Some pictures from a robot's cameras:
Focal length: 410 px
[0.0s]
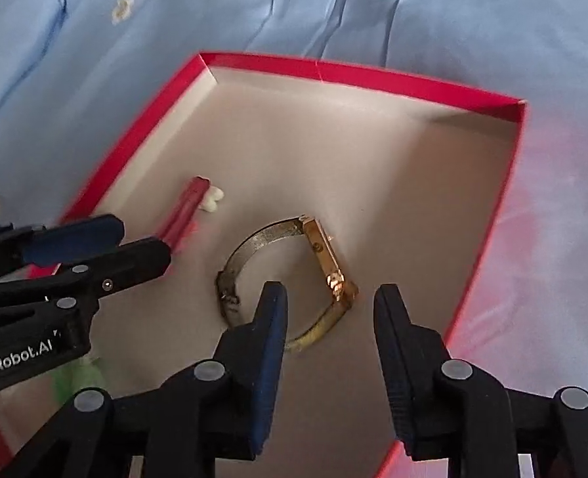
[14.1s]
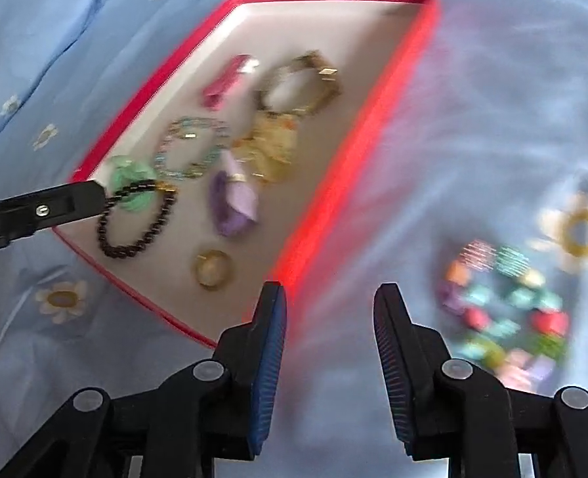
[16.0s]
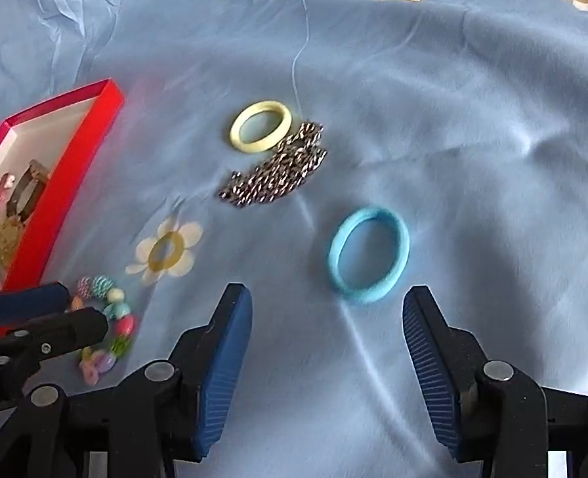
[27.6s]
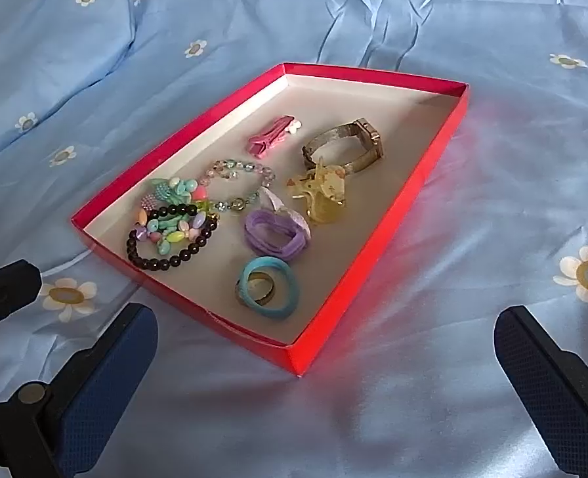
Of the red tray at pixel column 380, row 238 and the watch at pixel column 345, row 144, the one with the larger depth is the watch.
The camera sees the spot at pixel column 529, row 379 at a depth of 8.1cm.
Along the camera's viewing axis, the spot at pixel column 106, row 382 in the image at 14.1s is 20.8cm out.
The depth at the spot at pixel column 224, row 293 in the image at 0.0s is 18.0cm.
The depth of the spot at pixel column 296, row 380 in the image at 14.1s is 16.8cm.
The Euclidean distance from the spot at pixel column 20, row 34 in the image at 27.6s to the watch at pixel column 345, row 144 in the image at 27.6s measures 74.7cm.
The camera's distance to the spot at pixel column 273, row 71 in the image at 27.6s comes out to 41.2cm.
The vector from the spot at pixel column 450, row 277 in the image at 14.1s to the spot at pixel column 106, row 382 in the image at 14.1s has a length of 19.4cm.
